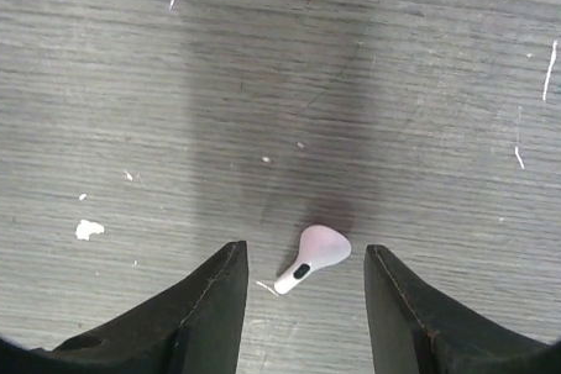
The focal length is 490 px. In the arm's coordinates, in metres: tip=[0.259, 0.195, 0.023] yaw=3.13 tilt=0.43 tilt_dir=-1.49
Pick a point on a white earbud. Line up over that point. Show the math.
White earbud: at (314, 256)
Where the gripper would land: (306, 239)
Gap right in the image ≈ 0.003 m
Gap up in the image ≈ -0.006 m
Image right, in the arm's axes = (cos(yaw), sin(yaw)) = (cos(3.13), sin(3.13)) = (-1.000, 0.012)
Image up, in the arm's axes = (-sin(yaw), cos(yaw)) = (-0.012, -1.000)
Move = gap right · image right + gap up · image up = 0.003 · (-1.000, 0.012) + (-0.006) · (-0.012, -1.000) = (-0.003, 0.006) m
New position = tip + move = (0.259, 0.195) + (-0.003, 0.006) = (0.256, 0.201) m
Length of the move = √((-0.003)² + 0.006²) = 0.007 m
Already lined up (within 0.02 m)? 0.007 < 0.02, so yes
